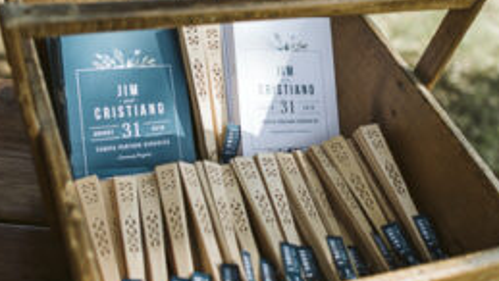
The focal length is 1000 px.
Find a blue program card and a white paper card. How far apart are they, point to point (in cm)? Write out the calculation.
Blue program card: at (126, 102), depth ≈ 98.1 cm
White paper card: at (282, 83), depth ≈ 104.7 cm
Offset in the image plane ≈ 15.6 cm
Depth offset = 104.7 - 98.1 = 6.6 cm
Straight-line distance = sqrt(offset in the image plane^2 + depth offset^2) = sqrt(15.6^2 + 6.6^2) = 16.9 cm
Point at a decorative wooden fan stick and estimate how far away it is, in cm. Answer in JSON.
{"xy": [197, 64], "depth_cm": 101.4}
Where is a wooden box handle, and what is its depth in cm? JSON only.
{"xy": [261, 8], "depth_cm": 81.4}
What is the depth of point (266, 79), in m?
1.04
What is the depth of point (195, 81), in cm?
100.7
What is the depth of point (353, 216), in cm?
91.8
